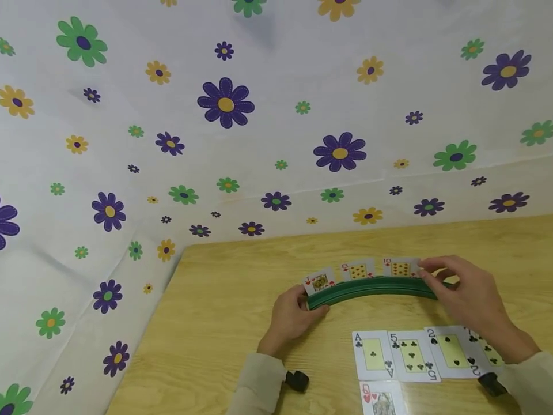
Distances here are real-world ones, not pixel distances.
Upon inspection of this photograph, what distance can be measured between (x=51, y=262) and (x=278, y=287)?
44.5 cm

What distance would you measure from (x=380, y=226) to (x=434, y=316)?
251mm

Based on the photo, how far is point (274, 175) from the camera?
61.2 centimetres

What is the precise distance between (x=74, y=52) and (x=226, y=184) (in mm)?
361

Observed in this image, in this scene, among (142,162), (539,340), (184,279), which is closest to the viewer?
(539,340)

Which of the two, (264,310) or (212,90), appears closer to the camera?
(212,90)

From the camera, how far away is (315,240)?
0.73m

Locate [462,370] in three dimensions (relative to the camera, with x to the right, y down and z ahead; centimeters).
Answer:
(29.0, 28.2, 44.5)

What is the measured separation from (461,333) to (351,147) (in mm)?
406

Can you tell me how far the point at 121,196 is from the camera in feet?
2.20

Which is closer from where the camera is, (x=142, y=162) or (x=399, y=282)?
(x=399, y=282)

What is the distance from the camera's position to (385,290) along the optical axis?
1.884ft

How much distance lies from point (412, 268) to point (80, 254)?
0.63 m

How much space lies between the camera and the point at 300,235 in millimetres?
759

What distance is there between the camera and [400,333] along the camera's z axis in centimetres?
51.2

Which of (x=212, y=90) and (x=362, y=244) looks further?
(x=362, y=244)

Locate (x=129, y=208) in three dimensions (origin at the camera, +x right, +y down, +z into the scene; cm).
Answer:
(-36.1, 0.4, 69.3)

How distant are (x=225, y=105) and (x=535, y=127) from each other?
1.723 feet

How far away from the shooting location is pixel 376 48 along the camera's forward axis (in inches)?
16.52

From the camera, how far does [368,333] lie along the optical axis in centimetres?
52.9

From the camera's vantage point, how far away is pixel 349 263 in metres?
0.54

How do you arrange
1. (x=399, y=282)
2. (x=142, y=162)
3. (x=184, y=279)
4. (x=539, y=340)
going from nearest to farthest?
(x=539, y=340)
(x=399, y=282)
(x=142, y=162)
(x=184, y=279)

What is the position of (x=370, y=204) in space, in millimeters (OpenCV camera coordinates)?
(215, -8, 651)
